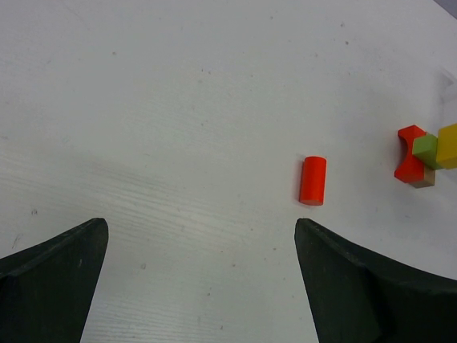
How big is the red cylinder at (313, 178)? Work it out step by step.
Actual size ≈ 5.3 cm
Edge pixels: (311, 205), (315, 156)
Size in pixels = √((315 − 311)² + (205 − 156)²) = 49 px
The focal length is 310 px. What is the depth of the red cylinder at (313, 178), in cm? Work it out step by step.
Depth = focal length × actual size / size in pixels = 310 × 5.3 / 49 = 33.5 cm
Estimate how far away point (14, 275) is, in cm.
8.3
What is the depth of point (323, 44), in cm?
41.0
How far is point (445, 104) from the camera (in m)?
0.529
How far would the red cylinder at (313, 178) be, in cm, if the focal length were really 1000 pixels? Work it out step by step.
Depth = focal length × actual size / size in pixels = 1000 × 5.3 / 49 = 108.2 cm
